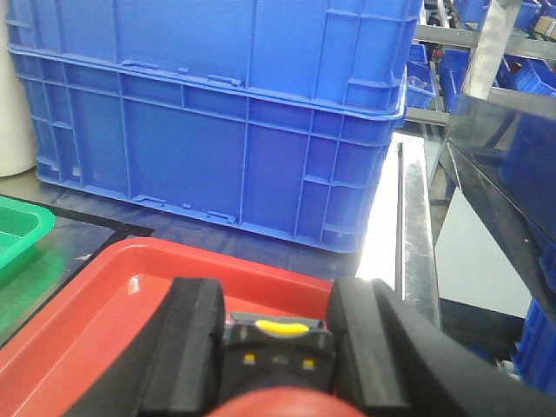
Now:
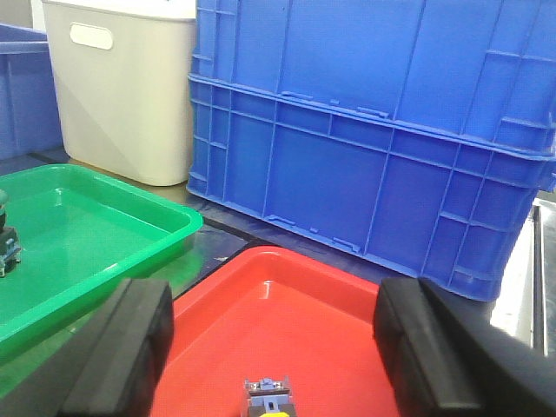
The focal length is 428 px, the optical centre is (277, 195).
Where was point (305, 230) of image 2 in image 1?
[178, 207]
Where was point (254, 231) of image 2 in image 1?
[122, 216]
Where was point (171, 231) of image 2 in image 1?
[21, 235]
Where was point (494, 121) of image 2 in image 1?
[342, 83]
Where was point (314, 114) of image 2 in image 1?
[164, 84]
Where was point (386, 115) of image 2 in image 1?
[238, 83]
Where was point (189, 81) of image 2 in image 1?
[10, 53]
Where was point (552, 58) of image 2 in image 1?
[388, 16]
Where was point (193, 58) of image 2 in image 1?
[8, 25]
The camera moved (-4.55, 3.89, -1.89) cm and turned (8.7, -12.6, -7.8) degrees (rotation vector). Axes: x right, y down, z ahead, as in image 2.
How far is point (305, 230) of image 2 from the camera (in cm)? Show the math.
Same point in image 1: (178, 207)
Lens distortion: small
Without the rotation = (178, 207) rotated by (-8.7, 12.6, 7.8) degrees = (268, 265)
Parallax in x = 268 - 305 = -37 px
Pixels from centre = 268 - 277 = -9 px
Depth = (focal length * move right - pixels from centre * move ahead) / parallax = (428 * (-4.55) - (-9) * (-1.89)) / (-37) = (-1947.4 - 17.01) / (-37) = -1964.41 / (-37) = 53.1 cm
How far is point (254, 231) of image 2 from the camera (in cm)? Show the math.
Same point in image 1: (122, 216)
Lens distortion: small
Without the rotation = (122, 216) rotated by (-8.7, 12.6, 7.8) degrees = (215, 265)
Parallax in x = 215 - 254 = -39 px
Pixels from centre = 215 - 277 = -62 px
Depth = (focal length * move right - pixels from centre * move ahead) / parallax = (428 * (-4.55) - (-62) * (-1.89)) / (-39) = (-1947.4 - 117.18) / (-39) = -2064.58 / (-39) = 52.9 cm
